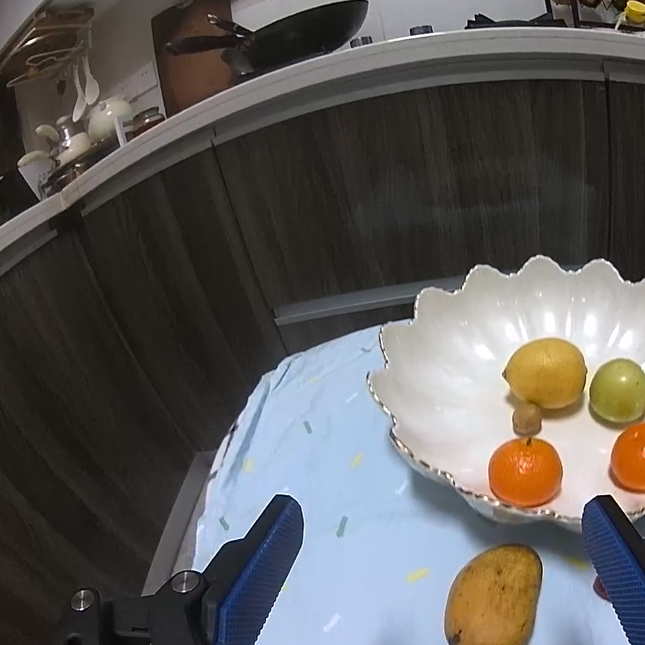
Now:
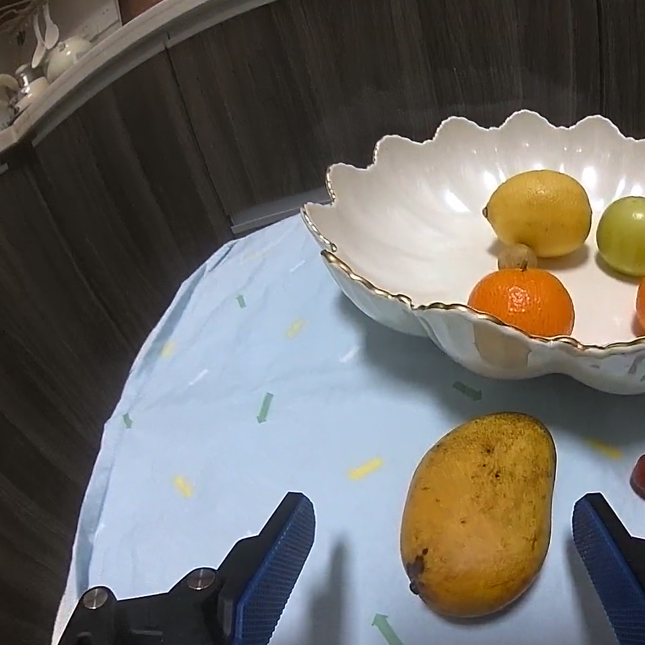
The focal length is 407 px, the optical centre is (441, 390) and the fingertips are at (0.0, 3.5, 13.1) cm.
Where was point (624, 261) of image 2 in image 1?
[609, 412]
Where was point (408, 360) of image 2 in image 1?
[445, 495]
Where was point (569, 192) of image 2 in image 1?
[568, 362]
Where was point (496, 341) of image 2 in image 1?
[504, 512]
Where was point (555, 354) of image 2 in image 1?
[542, 520]
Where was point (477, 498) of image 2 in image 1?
[490, 602]
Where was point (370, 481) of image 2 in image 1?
[421, 583]
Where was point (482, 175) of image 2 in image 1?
[504, 326]
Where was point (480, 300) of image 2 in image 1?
[498, 468]
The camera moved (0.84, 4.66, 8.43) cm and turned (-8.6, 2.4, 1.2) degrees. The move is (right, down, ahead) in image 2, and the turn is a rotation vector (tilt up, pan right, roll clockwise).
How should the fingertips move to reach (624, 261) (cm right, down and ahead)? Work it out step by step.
In image 1: (609, 412)
Lens distortion: too large to triangulate
Depth ≈ 20.8 cm
Right of the camera ≈ 10.5 cm
Down from the camera ≈ -7.4 cm
From the fingertips = (right, down, depth) - fingertips = (10.5, -7.4, 20.8) - (0.0, 3.5, 13.1) = (10.5, -10.9, 7.7) cm
Between the fingers? no
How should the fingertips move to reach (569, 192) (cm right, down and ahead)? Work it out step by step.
In image 1: (568, 362)
Lens distortion: too large to triangulate
Depth ≈ 20.4 cm
Right of the camera ≈ 7.3 cm
Down from the camera ≈ -11.3 cm
From the fingertips = (right, down, depth) - fingertips = (7.3, -11.3, 20.4) - (0.0, 3.5, 13.1) = (7.3, -14.8, 7.3) cm
Between the fingers? no
